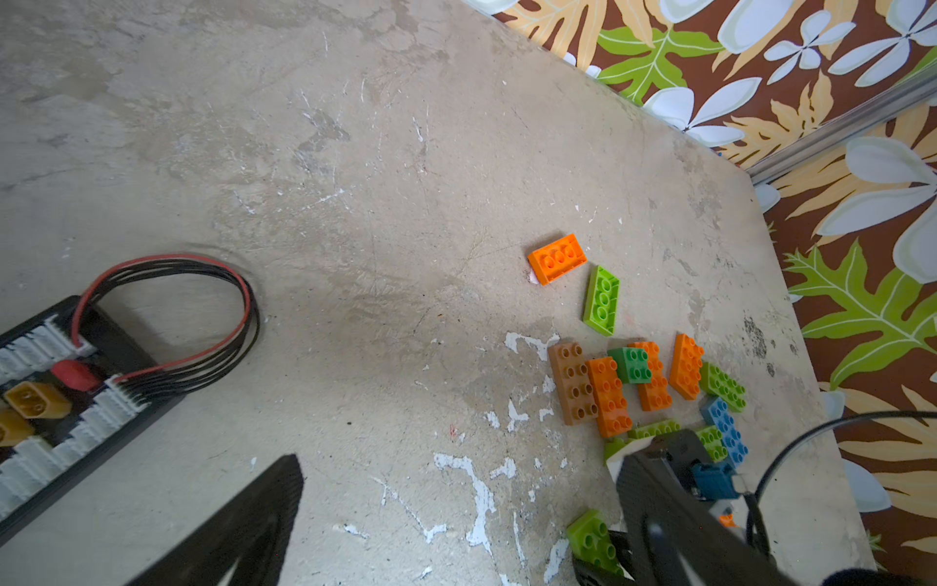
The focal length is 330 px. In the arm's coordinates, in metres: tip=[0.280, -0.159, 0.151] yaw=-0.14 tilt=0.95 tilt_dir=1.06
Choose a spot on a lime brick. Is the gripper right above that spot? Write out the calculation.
Lime brick: pixel (601, 299)
Where the gripper would land: (367, 450)
Offset right in the picture ≈ 0.223 m
Offset up in the picture ≈ 0.129 m
Picture right, in the arm's axes = (cos(yaw), sin(yaw)) = (cos(-0.14), sin(-0.14)) = (0.990, -0.140)
Picture up, in the arm's axes = (-sin(yaw), cos(yaw)) = (0.140, 0.990)
Move = offset right · picture right + offset up · picture up = 0.223 · (0.990, -0.140) + 0.129 · (0.140, 0.990) = (0.239, 0.096) m
New position = tip + move = (0.280, -0.159) + (0.239, 0.096) = (0.519, -0.063) m
Distance to move = √(0.239² + 0.096²) = 0.258 m
Lined up (within 0.02 m)? 0.258 ≥ 0.02, so no
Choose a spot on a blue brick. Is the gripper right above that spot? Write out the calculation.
Blue brick: pixel (728, 428)
Where the gripper would land: (367, 450)
Offset right in the picture ≈ 0.393 m
Offset up in the picture ≈ 0.012 m
Picture right, in the arm's axes = (cos(yaw), sin(yaw)) = (cos(-0.14), sin(-0.14)) = (0.990, -0.140)
Picture up, in the arm's axes = (-sin(yaw), cos(yaw)) = (0.140, 0.990)
Move = offset right · picture right + offset up · picture up = 0.393 · (0.990, -0.140) + 0.012 · (0.140, 0.990) = (0.391, -0.043) m
New position = tip + move = (0.280, -0.159) + (0.391, -0.043) = (0.671, -0.202) m
Distance to move = √(0.391² + (-0.043)²) = 0.393 m
Lined up (within 0.02 m)? 0.393 ≥ 0.02, so no
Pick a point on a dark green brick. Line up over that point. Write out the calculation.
Dark green brick: pixel (630, 365)
Where the gripper would land: (367, 450)
Offset right in the picture ≈ 0.238 m
Offset up in the picture ≈ 0.065 m
Picture right, in the arm's axes = (cos(yaw), sin(yaw)) = (cos(-0.14), sin(-0.14)) = (0.990, -0.140)
Picture up, in the arm's axes = (-sin(yaw), cos(yaw)) = (0.140, 0.990)
Move = offset right · picture right + offset up · picture up = 0.238 · (0.990, -0.140) + 0.065 · (0.140, 0.990) = (0.245, 0.031) m
New position = tip + move = (0.280, -0.159) + (0.245, 0.031) = (0.525, -0.128) m
Distance to move = √(0.245² + 0.031²) = 0.247 m
Lined up before the move (within 0.02 m)? 0.247 ≥ 0.02, so no
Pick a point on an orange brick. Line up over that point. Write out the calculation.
Orange brick: pixel (557, 257)
Where the gripper would land: (367, 450)
Offset right in the picture ≈ 0.167 m
Offset up in the picture ≈ 0.162 m
Picture right, in the arm's axes = (cos(yaw), sin(yaw)) = (cos(-0.14), sin(-0.14)) = (0.990, -0.140)
Picture up, in the arm's axes = (-sin(yaw), cos(yaw)) = (0.140, 0.990)
Move = offset right · picture right + offset up · picture up = 0.167 · (0.990, -0.140) + 0.162 · (0.140, 0.990) = (0.188, 0.137) m
New position = tip + move = (0.280, -0.159) + (0.188, 0.137) = (0.468, -0.022) m
Distance to move = √(0.188² + 0.137²) = 0.233 m
Lined up before the move (within 0.02 m)? 0.233 ≥ 0.02, so no
